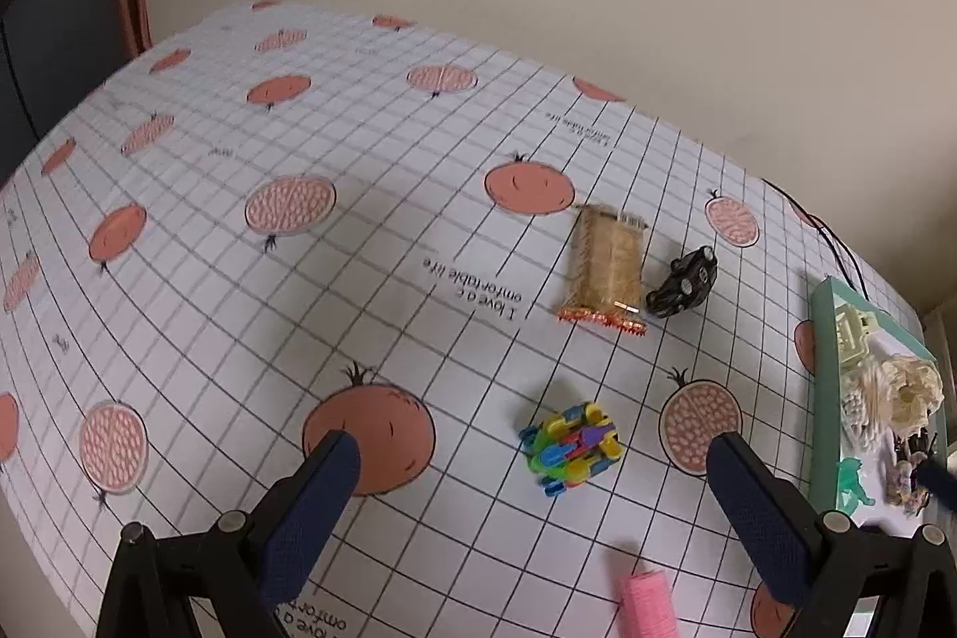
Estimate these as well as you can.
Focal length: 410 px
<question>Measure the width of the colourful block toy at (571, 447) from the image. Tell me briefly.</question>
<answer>About 4.6 cm.</answer>
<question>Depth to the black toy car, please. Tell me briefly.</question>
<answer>Depth: 25.8 cm.</answer>
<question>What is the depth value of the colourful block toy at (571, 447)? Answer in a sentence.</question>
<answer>Its depth is about 18.4 cm.</answer>
